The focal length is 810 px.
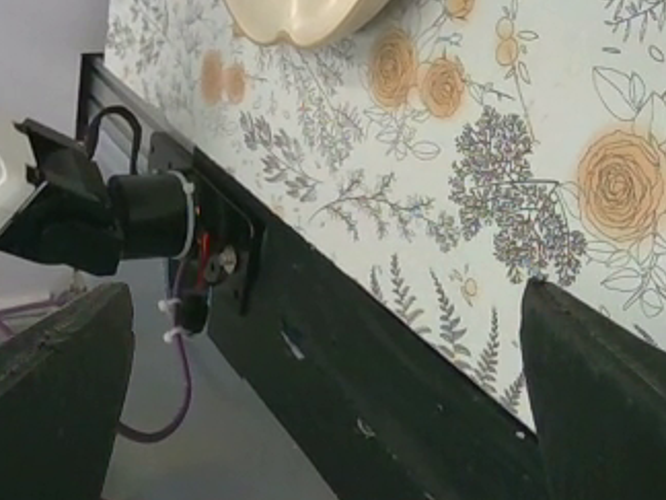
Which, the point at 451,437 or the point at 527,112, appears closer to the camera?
the point at 527,112

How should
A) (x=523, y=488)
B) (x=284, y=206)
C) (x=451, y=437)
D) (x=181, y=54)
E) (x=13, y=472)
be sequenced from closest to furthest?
1. (x=13, y=472)
2. (x=523, y=488)
3. (x=451, y=437)
4. (x=284, y=206)
5. (x=181, y=54)

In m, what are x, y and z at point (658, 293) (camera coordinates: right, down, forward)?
(0.111, 0.014, 0.275)

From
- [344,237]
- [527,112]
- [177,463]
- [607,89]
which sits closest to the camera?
[607,89]

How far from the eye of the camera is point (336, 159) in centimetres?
44.2

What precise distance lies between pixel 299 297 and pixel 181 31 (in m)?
0.253

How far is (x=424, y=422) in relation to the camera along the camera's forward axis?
1.287ft

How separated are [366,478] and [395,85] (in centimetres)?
20.6

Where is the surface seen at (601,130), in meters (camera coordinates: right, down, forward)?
(0.097, -0.043, 0.290)

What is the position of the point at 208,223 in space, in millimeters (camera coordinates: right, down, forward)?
(-88, -20, 571)

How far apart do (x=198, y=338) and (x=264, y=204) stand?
153 millimetres

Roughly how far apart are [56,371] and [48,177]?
419 millimetres

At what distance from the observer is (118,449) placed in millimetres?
822

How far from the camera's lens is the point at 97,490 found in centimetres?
12.9

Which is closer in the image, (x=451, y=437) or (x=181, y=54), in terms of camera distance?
(x=451, y=437)

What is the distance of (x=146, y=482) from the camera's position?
2.450 ft

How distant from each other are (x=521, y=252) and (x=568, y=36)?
87mm

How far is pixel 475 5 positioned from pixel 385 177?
100mm

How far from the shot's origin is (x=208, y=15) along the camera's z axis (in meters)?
0.572

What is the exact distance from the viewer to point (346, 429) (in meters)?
0.450

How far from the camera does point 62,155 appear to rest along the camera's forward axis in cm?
52.7

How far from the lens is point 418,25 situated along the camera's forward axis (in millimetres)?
373

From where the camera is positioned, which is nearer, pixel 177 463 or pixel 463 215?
pixel 463 215
